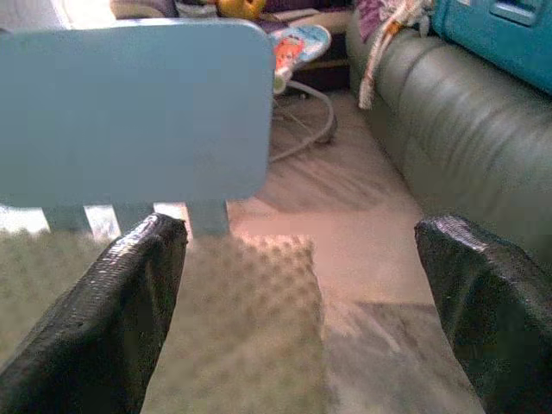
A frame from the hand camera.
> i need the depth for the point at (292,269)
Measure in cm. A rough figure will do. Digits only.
38
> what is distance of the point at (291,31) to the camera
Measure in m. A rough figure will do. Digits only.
1.36
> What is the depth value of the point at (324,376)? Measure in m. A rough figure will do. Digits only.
0.31
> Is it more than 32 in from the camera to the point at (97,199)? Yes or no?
No.
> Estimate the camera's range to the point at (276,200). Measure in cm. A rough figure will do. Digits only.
111
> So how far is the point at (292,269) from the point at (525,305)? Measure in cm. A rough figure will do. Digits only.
33
